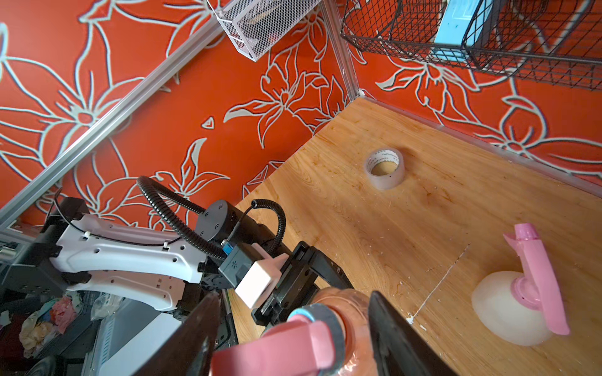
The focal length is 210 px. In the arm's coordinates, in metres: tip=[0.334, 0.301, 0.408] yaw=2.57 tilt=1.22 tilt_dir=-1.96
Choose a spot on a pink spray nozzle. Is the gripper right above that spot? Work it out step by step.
Pink spray nozzle: pixel (536, 290)
Where the gripper would land: (397, 361)
Gap right in the picture ≈ 0.160 m
Gap up in the picture ≈ 0.039 m
Picture right, in the arm's axes = (cos(yaw), sin(yaw)) = (cos(2.57), sin(2.57)) = (-0.841, 0.541)
Picture up, in the arm's axes = (-sin(yaw), cos(yaw)) = (-0.541, -0.841)
Move = gap right × picture right + gap up × picture up = 0.160 × (-0.841, 0.541) + 0.039 × (-0.541, -0.841) = (-0.156, 0.054) m
Goal = tip + move = (0.334, 0.301) + (-0.156, 0.054) = (0.178, 0.355) m
Length of the move = √((-0.156)² + 0.054²) = 0.165 m
Lined up (within 0.02 m)? 0.165 ≥ 0.02, so no
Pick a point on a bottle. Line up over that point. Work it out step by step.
Bottle: pixel (517, 300)
Where the gripper would land: (397, 361)
Gap right in the picture ≈ 0.155 m
Gap up in the picture ≈ 0.040 m
Picture right, in the arm's axes = (cos(yaw), sin(yaw)) = (cos(2.57), sin(2.57)) = (-0.841, 0.541)
Picture up, in the arm's axes = (-sin(yaw), cos(yaw)) = (-0.541, -0.841)
Move = gap right × picture right + gap up × picture up = 0.155 × (-0.841, 0.541) + 0.040 × (-0.541, -0.841) = (-0.152, 0.050) m
Goal = tip + move = (0.334, 0.301) + (-0.152, 0.050) = (0.182, 0.351) m
Length of the move = √((-0.152)² + 0.050²) = 0.160 m
Lined up before moving (within 0.02 m)? 0.160 ≥ 0.02, so no
